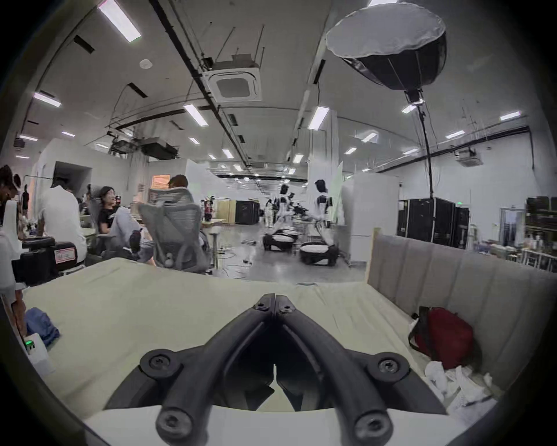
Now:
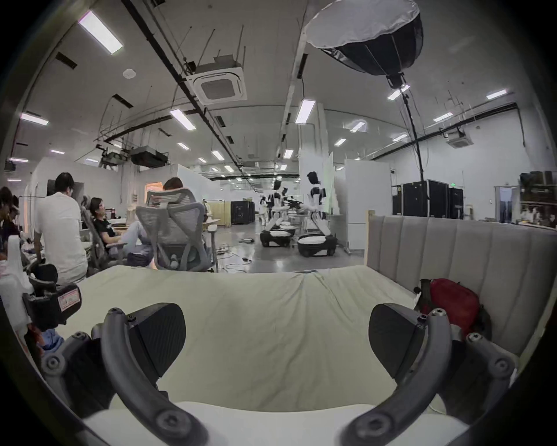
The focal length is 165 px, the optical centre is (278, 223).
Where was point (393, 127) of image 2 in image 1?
[405, 140]
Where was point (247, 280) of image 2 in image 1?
[243, 288]
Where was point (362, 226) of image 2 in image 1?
[365, 239]
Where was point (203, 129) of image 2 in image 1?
[215, 126]
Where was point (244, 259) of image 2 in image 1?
[245, 261]
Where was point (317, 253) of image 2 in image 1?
[318, 261]
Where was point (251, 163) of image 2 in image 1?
[260, 164]
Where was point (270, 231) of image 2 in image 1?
[273, 235]
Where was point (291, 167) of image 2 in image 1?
[299, 171]
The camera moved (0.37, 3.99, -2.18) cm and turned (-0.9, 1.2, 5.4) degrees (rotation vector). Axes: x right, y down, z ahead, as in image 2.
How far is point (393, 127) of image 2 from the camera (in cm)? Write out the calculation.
Match in image 1: (405, 140)
Lens distortion: too large to triangulate
Estimated depth ≈ 566.9 cm
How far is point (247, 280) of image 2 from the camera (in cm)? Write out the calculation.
Match in image 1: (243, 288)
Lens distortion: small
With the camera's turn undone = (243, 288) rotated by (0.9, -1.2, -5.4) degrees = (246, 288)
Disparity in y = 288 − 280 = 8 px, too small to triangulate
Estimated depth ≈ 88.7 cm
